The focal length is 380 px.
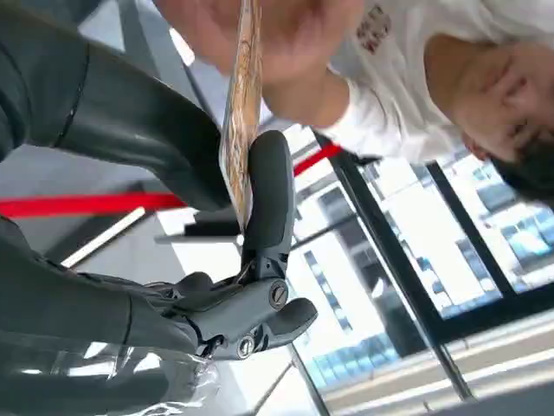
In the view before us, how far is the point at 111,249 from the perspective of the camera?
3.452 m

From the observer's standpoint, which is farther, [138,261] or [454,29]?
[138,261]

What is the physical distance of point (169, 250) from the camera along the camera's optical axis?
3265mm

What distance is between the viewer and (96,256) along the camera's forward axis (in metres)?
3.502

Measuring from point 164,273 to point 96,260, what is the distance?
78.6 cm

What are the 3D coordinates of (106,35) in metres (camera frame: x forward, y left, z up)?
(1.490, 0.704, 0.708)

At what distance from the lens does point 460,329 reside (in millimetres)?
3043

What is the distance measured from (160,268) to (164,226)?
37.5 cm

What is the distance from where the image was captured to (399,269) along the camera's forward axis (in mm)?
3213

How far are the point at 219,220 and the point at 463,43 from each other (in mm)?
841

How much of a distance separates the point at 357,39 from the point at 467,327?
290.8 centimetres

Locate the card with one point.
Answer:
(240, 113)

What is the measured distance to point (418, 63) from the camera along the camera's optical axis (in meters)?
0.719

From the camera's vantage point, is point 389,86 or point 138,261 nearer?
point 389,86

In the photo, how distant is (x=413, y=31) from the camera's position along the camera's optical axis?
2.343ft

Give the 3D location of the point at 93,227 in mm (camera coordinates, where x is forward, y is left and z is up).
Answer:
(3517, 1785, -190)

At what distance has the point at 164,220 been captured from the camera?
3.373 meters
